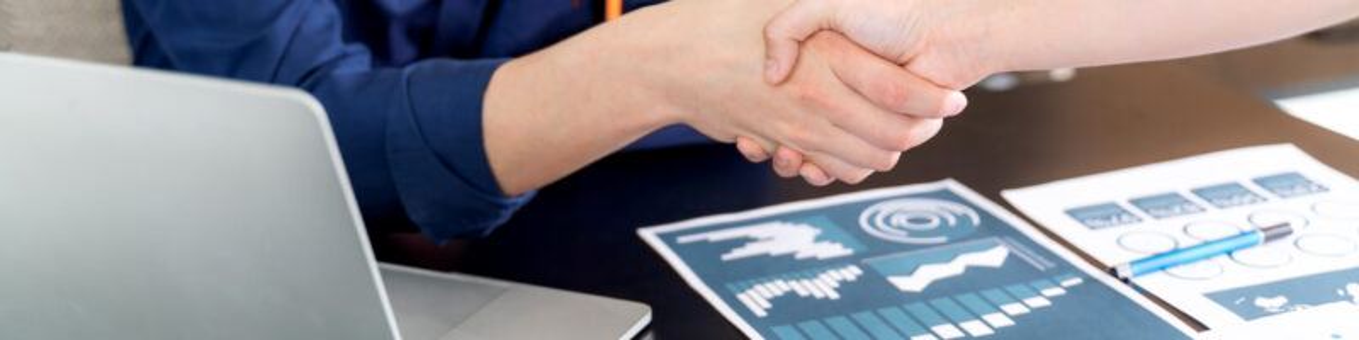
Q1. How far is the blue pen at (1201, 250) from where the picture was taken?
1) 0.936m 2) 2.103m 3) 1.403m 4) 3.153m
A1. 3

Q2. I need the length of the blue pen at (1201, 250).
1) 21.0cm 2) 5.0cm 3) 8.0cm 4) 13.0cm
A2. 4

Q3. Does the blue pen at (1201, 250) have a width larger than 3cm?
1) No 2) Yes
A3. 1

